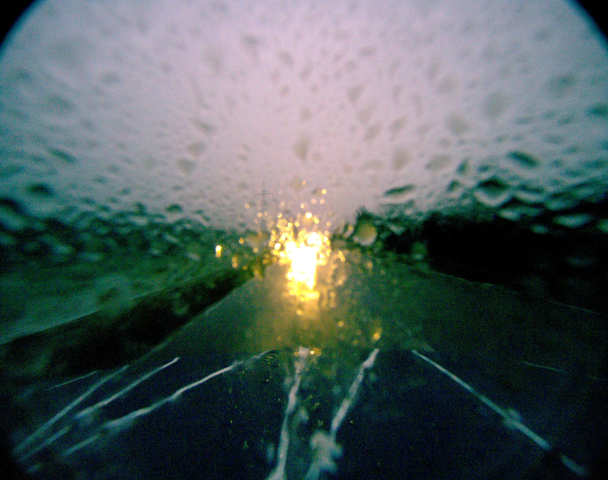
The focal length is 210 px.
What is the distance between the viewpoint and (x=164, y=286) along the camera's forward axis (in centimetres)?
2196

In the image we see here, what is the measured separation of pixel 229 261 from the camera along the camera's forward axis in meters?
47.7

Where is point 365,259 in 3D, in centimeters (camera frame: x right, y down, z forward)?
(478, 133, 1701)

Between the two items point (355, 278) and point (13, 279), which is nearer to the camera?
point (355, 278)

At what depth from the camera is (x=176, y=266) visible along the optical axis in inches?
1554

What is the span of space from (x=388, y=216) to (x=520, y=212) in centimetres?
2006

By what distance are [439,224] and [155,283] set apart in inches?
1144

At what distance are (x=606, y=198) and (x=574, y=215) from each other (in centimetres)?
148

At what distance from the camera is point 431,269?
10.5 meters

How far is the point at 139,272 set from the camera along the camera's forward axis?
32738mm

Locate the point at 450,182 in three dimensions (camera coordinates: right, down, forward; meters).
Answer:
(10.96, -4.49, 16.17)

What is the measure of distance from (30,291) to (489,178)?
41490mm

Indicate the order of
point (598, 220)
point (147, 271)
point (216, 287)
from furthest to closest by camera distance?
point (147, 271), point (598, 220), point (216, 287)

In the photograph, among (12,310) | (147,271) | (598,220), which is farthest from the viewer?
(147,271)

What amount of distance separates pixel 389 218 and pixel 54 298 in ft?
125

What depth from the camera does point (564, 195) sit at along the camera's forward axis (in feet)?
30.2

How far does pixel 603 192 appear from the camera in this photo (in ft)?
32.0

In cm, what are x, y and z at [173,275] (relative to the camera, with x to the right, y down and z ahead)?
(-1780, 445, 2885)

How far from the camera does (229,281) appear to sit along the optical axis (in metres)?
8.99

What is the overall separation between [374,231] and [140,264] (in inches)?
1932

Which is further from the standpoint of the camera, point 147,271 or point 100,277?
point 147,271

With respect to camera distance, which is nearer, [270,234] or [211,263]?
[211,263]

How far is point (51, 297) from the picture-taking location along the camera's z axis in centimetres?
1869
